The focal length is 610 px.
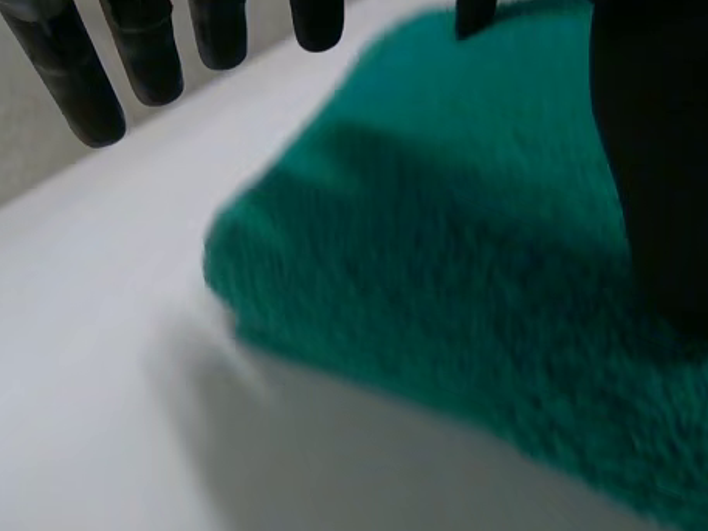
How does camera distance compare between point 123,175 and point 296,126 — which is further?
point 123,175

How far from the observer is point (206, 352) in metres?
0.222

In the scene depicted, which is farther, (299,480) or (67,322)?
(67,322)

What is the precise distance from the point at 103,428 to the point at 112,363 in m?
0.039

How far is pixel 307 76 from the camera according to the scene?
1.586 ft

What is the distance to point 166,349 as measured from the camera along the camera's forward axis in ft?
0.764

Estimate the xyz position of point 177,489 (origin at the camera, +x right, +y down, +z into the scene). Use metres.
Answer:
(-0.050, 0.064, 0.170)

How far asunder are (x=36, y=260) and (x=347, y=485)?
1.031ft

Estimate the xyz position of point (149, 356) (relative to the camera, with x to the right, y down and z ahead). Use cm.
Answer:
(-7.9, 3.6, 23.3)

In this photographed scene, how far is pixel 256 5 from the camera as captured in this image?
2.177 feet

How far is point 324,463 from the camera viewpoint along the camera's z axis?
0.528 ft

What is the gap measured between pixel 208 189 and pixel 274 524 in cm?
24.7

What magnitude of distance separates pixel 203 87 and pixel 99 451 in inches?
20.94

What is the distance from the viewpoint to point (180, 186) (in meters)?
0.385

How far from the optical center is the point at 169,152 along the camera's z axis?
0.472 meters

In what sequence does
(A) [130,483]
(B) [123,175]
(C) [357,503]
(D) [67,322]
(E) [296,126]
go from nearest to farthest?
1. (C) [357,503]
2. (A) [130,483]
3. (D) [67,322]
4. (E) [296,126]
5. (B) [123,175]

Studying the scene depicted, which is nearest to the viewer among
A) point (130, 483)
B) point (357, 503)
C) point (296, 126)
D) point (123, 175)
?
point (357, 503)

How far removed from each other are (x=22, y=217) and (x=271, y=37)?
33.6cm

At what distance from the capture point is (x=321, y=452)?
0.164 m

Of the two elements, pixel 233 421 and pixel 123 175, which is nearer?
pixel 233 421

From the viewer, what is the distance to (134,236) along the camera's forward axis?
34.8cm

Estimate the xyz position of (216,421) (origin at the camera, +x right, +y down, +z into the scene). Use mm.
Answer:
(-43, 49, 189)

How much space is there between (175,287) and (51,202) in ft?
0.989
